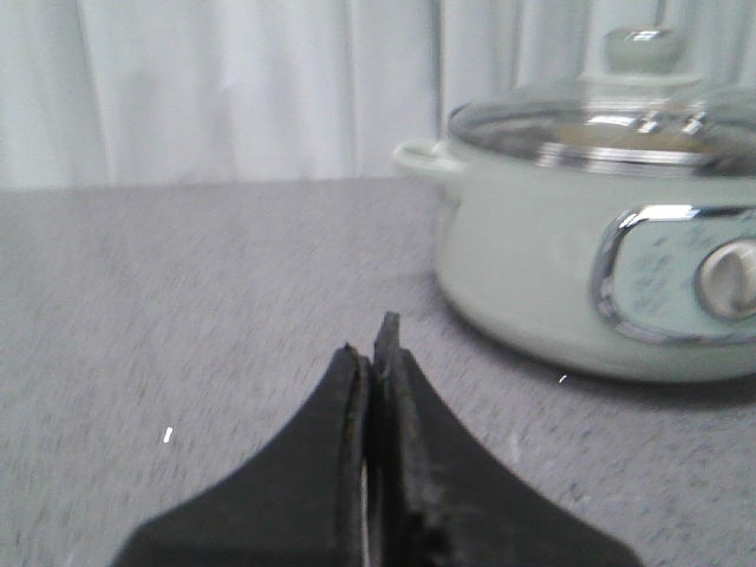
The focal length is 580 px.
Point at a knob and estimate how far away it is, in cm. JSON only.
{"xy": [725, 280], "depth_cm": 27.3}
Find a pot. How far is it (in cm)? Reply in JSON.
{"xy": [597, 225], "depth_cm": 28.8}
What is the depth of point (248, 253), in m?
0.533
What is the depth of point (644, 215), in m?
0.278
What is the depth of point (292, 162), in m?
0.767
